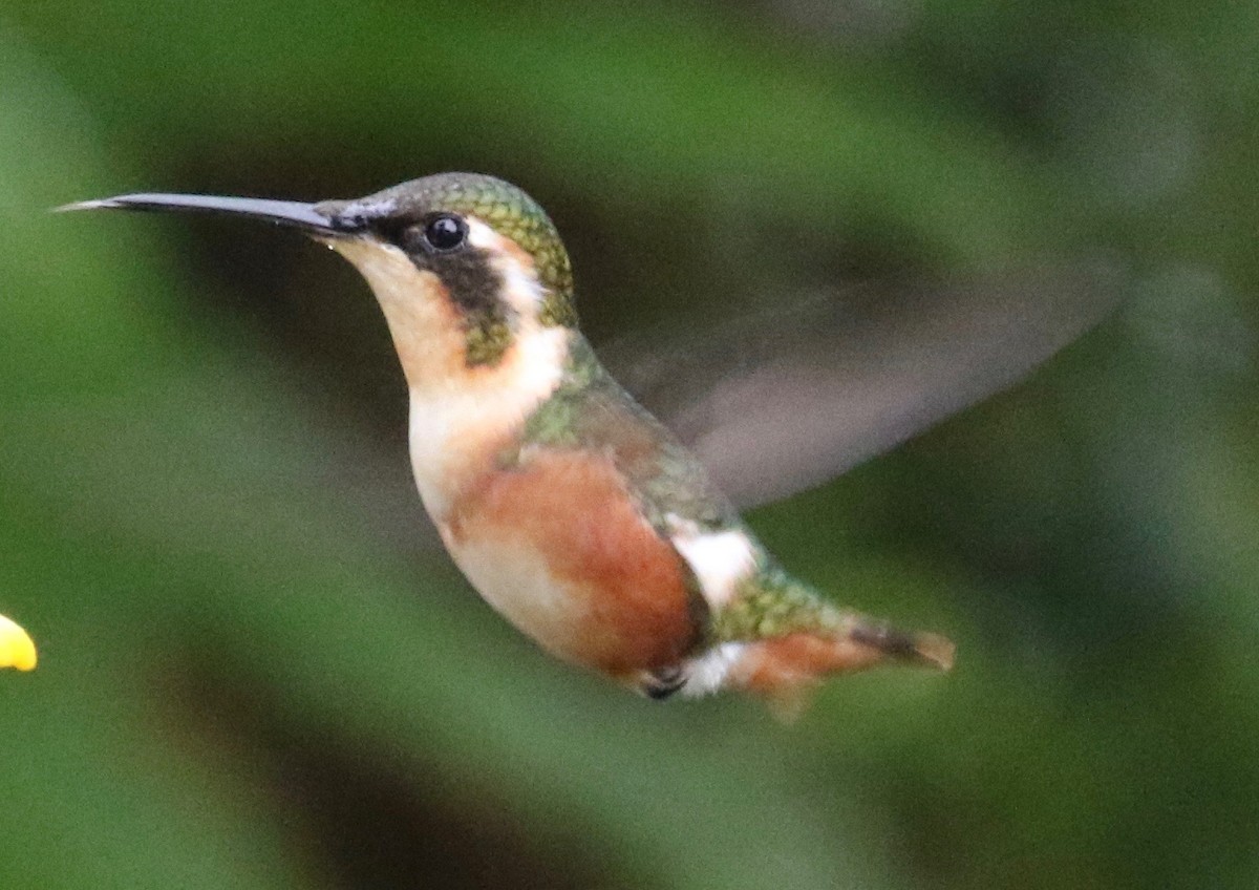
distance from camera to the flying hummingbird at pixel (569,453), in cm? 18.5 centimetres
